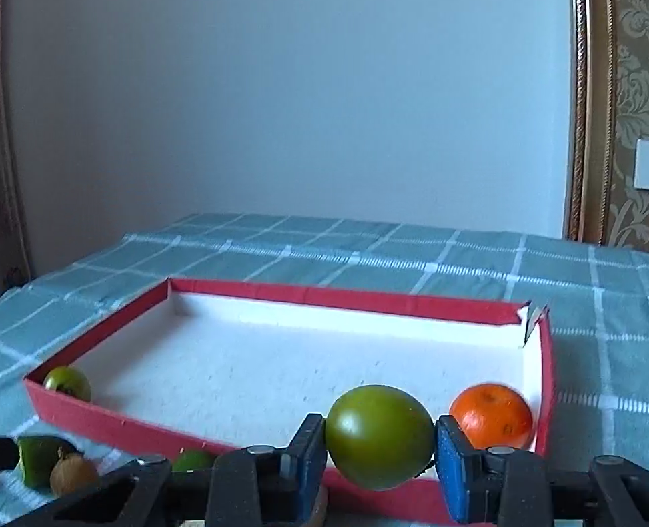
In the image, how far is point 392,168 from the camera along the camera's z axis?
906 millimetres

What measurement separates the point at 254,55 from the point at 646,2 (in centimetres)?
72.9

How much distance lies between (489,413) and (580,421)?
80 mm

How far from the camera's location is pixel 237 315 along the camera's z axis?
1.383 ft

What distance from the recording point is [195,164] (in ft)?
3.228

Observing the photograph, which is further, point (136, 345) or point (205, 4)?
point (205, 4)

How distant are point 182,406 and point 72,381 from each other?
0.251 ft

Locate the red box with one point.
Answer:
(225, 445)

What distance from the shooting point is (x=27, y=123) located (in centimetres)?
101.3

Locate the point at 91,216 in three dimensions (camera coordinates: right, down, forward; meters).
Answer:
(-0.540, -0.116, 1.063)

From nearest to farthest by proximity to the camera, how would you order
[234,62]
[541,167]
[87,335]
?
[87,335], [541,167], [234,62]

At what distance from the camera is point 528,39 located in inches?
30.52

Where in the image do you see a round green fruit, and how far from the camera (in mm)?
(379, 435), 120 mm

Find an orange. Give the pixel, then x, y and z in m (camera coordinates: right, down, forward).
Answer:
[491, 414], at (0.084, 0.076, 0.235)

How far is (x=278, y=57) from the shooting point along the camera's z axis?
0.891m

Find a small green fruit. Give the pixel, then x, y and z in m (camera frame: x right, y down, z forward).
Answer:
(69, 383), at (-0.168, 0.073, 0.288)

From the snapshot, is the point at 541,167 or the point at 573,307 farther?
the point at 541,167

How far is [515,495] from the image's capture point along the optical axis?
7.1 centimetres

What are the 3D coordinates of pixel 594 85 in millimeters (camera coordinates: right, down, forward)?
(442, -312, 714)

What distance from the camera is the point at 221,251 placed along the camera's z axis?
63.6cm

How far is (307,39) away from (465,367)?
0.741 meters
